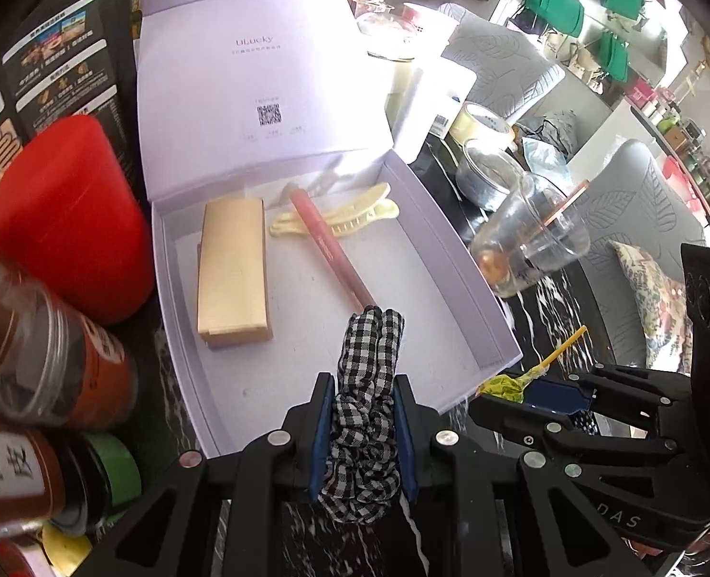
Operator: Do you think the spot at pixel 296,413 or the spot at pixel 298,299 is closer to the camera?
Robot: the spot at pixel 296,413
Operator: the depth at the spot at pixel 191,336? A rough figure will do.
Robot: 8 inches
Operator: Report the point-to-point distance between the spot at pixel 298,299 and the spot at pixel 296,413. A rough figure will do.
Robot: 6 inches
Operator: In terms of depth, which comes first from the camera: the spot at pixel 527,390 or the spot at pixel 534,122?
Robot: the spot at pixel 527,390
